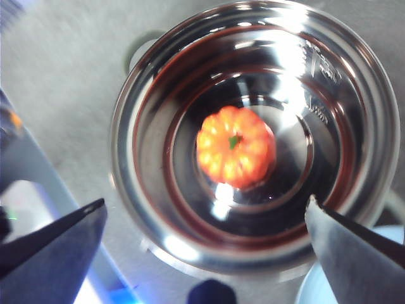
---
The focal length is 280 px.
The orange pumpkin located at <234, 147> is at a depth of twenty-six centimetres.
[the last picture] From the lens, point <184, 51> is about twenty-eight centimetres away.
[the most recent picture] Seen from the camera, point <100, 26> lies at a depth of forty-nine centimetres.
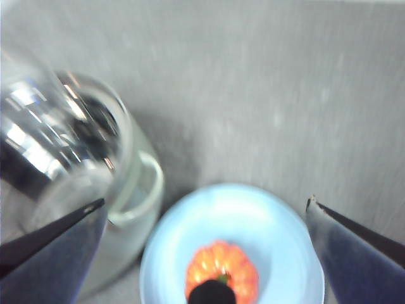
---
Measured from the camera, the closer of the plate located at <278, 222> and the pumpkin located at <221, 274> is the pumpkin.
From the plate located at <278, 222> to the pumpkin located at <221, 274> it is eleven centimetres.
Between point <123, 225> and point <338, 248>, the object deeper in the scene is point <123, 225>.
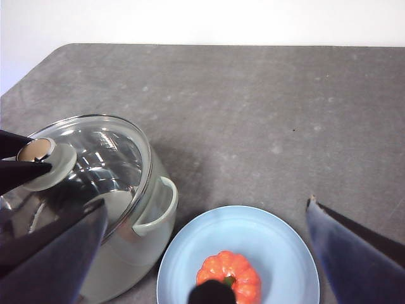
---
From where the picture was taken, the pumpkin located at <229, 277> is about thirty-two centimetres away.
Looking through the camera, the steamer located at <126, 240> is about thirty-two centimetres away.
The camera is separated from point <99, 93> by seventy-two centimetres.
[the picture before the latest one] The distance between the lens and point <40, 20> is seventy-one centimetres.
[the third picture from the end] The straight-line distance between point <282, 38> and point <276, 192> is sixteen centimetres.
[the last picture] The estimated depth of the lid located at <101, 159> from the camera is forty-five centimetres.
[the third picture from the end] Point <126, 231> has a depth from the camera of thirty-seven centimetres.
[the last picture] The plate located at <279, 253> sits thirty-eight centimetres from the camera.
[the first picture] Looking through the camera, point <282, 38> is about twenty-six centimetres away.
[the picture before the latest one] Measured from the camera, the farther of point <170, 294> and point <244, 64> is point <244, 64>.
